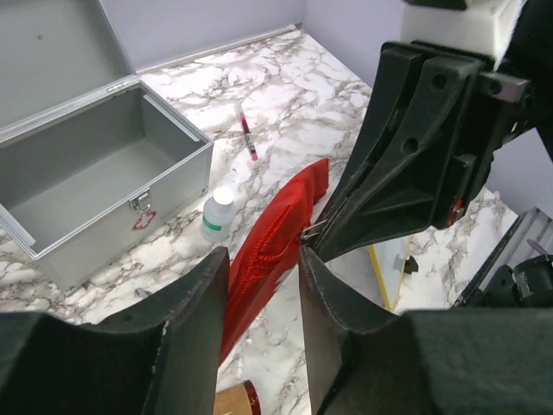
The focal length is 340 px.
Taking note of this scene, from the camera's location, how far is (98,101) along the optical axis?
1.513 ft

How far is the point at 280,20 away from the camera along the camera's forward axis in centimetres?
87.1

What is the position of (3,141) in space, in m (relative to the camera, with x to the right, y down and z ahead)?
(-0.323, -0.082, 0.392)

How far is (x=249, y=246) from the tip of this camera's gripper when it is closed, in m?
0.02

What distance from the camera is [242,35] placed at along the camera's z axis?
81.8cm

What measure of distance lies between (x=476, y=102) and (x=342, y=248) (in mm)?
106

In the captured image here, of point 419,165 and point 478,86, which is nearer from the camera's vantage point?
point 478,86

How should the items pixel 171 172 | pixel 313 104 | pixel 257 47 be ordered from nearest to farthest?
pixel 171 172 → pixel 313 104 → pixel 257 47

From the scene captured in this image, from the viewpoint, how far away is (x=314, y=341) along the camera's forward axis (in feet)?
0.28

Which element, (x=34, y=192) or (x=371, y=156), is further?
(x=34, y=192)

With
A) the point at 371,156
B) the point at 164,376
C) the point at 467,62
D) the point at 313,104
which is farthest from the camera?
the point at 313,104

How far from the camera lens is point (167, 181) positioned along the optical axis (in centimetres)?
43.3

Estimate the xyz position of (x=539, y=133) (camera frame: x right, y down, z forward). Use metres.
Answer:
(0.188, -0.056, 0.241)

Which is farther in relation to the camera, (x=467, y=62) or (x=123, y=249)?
(x=123, y=249)

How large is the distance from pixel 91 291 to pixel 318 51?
30.04 inches

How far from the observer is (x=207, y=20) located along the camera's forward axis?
0.71 meters

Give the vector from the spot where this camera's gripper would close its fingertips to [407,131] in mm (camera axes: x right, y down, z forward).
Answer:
(74, -61, 28)

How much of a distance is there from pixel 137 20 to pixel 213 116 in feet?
0.70

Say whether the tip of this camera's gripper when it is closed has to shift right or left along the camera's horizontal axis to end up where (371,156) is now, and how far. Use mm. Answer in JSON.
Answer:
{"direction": "right", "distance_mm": 60}

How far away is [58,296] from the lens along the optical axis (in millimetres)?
427

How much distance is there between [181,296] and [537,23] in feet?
0.78

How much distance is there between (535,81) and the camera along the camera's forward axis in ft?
0.68

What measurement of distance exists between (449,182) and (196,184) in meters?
0.39

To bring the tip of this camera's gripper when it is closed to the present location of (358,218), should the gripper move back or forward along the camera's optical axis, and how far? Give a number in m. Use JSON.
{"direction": "forward", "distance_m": 0.044}

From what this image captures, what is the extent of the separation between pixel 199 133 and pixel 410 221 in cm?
34.4

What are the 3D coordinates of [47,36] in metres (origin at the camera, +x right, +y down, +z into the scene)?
(-0.300, -0.225, 0.432)

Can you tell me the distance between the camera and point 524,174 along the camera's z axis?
0.73 meters
